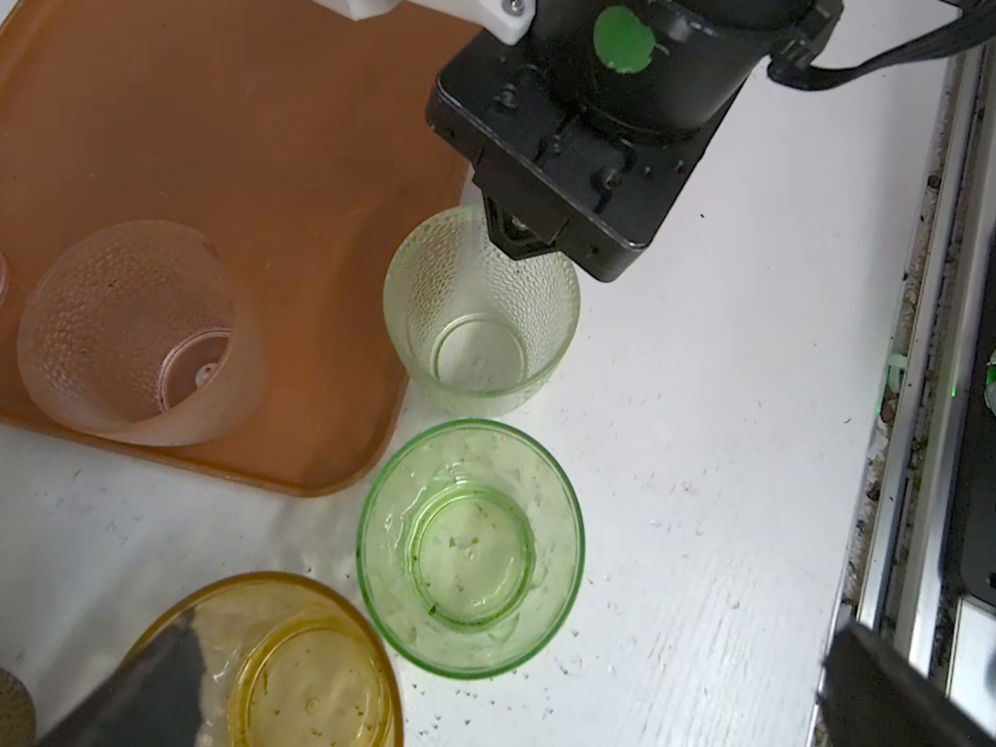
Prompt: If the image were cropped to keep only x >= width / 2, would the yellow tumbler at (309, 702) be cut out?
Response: Yes.

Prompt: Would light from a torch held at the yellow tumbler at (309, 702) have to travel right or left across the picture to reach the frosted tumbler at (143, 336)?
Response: Left.

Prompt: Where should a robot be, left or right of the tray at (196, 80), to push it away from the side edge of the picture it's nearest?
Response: Left.

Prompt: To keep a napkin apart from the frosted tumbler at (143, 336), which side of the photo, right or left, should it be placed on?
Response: Right.

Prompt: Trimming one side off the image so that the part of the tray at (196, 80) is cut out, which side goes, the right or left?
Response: Left.

